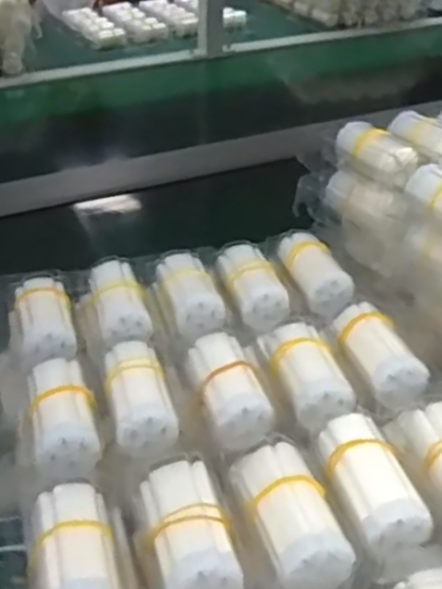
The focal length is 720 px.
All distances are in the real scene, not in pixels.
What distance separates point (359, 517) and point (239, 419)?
84 millimetres

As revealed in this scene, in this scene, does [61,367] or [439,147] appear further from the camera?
[439,147]

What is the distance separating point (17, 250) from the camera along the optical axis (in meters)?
0.878

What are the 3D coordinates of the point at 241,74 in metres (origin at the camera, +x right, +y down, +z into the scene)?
(0.040, -0.421, 1.340)

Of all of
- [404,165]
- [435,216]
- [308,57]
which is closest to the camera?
[435,216]

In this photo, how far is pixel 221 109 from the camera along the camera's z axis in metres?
1.355

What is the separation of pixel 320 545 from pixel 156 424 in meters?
0.115

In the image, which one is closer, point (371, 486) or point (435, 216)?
point (371, 486)

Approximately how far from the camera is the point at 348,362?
47.4 centimetres

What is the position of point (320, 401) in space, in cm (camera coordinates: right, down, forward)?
(5.7, 6.0, 43.6)

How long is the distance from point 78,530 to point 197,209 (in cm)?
64.4

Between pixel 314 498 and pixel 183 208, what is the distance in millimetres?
617

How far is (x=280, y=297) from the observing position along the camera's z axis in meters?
0.521

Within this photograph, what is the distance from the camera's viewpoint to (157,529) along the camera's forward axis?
35.8 centimetres

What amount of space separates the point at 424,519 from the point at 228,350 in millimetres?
148

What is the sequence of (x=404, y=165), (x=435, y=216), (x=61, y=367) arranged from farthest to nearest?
1. (x=404, y=165)
2. (x=435, y=216)
3. (x=61, y=367)

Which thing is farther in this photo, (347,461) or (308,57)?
(308,57)

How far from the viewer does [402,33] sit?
1.531 meters

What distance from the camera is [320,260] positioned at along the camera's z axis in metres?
0.546

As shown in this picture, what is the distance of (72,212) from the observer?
34.75 inches

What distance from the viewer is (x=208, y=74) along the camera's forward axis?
1318mm

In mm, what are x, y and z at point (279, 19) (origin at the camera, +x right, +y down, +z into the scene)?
(131, -613, 1551)

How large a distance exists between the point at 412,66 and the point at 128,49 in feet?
2.249
